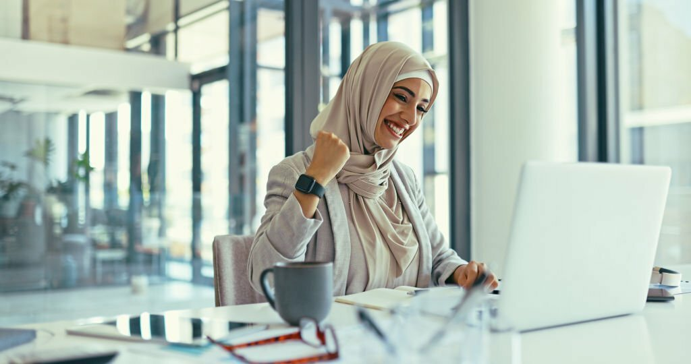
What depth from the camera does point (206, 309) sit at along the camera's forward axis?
1041 millimetres

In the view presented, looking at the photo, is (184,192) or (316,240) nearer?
(316,240)

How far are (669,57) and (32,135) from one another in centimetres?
292

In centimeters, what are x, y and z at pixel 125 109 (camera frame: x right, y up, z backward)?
(-82, 27, -228)

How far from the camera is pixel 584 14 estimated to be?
320 centimetres

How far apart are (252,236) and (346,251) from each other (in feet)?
0.77

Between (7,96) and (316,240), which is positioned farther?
(7,96)

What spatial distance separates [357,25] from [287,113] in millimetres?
602

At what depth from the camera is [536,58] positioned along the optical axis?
2977mm

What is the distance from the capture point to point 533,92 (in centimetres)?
298

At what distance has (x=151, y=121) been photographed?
2.33 m

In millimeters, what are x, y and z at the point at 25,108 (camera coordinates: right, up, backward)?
(-1088, 249, -2064)

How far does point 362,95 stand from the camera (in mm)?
1688

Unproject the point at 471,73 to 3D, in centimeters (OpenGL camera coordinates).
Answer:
(64, 55, -310)

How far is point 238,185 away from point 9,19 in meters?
0.98

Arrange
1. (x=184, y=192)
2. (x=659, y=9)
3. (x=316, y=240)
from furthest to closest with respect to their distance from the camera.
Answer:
(x=659, y=9)
(x=184, y=192)
(x=316, y=240)

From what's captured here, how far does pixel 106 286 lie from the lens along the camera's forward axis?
229cm

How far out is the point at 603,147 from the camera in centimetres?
324

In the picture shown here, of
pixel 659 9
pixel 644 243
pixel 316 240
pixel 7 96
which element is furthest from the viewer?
pixel 659 9

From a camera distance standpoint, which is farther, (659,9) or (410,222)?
(659,9)

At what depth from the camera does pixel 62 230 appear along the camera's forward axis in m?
2.17

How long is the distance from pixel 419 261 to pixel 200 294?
1171 millimetres

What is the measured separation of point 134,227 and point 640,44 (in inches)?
104
